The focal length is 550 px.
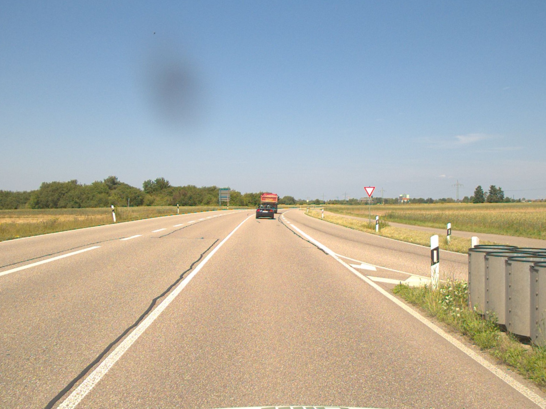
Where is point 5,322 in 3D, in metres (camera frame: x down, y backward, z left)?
(1.40, -6.93, 3.33)

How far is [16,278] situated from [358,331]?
723 cm

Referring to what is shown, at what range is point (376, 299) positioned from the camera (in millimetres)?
9053

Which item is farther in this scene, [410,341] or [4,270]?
[4,270]

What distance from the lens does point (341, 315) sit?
7.73 meters

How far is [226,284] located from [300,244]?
10458 millimetres

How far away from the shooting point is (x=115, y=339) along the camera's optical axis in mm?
6133

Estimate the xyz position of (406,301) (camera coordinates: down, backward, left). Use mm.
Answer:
(1489, -8857, -2140)

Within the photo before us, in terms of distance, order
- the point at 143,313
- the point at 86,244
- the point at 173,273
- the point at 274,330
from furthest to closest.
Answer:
1. the point at 86,244
2. the point at 173,273
3. the point at 143,313
4. the point at 274,330

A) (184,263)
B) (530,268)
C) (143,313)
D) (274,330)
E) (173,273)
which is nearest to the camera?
(530,268)

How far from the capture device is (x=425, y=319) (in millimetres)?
7550

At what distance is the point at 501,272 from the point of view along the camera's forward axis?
677cm

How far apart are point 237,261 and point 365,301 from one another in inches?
235

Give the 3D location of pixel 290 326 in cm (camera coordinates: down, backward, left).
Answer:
(145, -692, -21)

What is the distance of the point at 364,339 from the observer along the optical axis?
6274mm

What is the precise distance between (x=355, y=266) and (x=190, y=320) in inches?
286

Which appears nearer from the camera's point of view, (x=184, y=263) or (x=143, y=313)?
(x=143, y=313)

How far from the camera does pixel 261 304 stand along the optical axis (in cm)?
840

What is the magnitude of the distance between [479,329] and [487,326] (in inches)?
5.2

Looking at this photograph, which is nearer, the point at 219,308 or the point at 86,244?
the point at 219,308

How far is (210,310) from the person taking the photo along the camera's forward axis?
781 cm

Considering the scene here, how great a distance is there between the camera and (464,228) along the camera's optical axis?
34673 millimetres

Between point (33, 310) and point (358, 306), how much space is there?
15.5 feet
